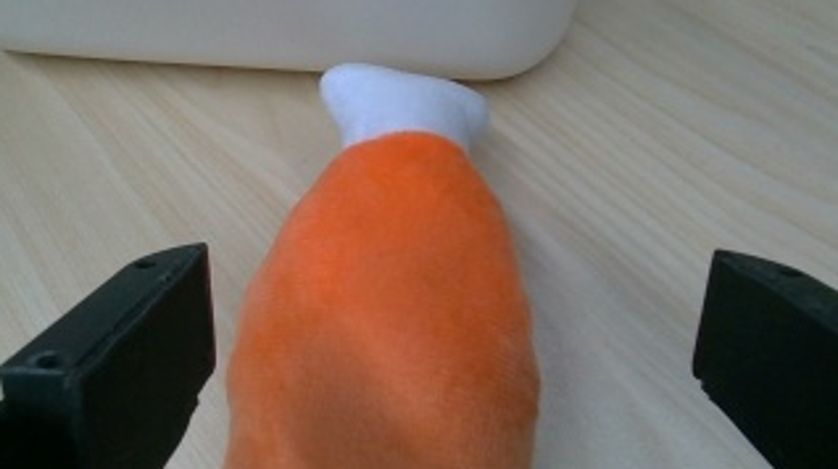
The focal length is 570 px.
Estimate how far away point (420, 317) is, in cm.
12.0
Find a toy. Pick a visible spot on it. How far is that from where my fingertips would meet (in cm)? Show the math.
Where the fingertips would meet: pixel (441, 273), depth ≈ 11.2 cm
Toy: pixel (393, 309), depth ≈ 12.0 cm
Ahead = object depth - fingertip depth = 12.0 - 11.2 = 0.8 cm
Right of the fingertips ≈ -0.9 cm
Down from the fingertips ≈ 0.8 cm
Total distance = √(ahead² + right² + down²) = √(0.8² + (-0.9)² + 0.8²) = 1.4 cm
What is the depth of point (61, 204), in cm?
19.8
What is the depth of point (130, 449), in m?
0.07
